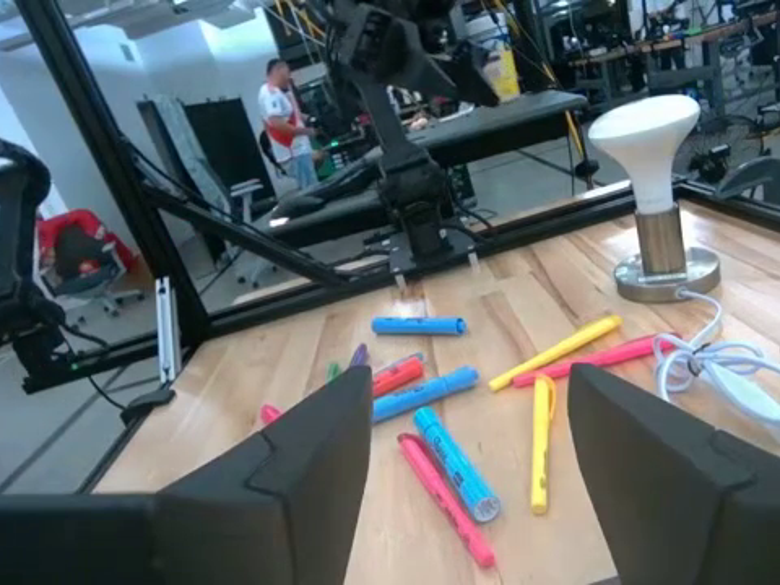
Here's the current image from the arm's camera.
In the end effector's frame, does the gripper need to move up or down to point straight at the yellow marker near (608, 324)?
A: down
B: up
A: down
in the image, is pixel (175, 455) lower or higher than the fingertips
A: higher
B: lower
B: lower
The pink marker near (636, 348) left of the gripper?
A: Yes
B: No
B: No
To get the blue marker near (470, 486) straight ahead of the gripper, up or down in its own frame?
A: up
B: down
B: down
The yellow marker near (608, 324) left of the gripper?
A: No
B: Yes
A: No
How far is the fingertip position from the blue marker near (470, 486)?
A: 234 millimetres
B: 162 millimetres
A: 234 millimetres
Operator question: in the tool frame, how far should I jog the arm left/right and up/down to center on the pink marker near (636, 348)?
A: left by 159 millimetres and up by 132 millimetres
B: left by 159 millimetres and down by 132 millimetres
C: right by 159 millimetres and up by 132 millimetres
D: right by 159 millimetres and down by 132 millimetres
D: right by 159 millimetres and down by 132 millimetres
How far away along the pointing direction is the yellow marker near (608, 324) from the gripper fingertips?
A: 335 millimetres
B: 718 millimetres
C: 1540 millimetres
A: 335 millimetres
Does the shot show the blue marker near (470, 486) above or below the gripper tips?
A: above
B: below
B: below
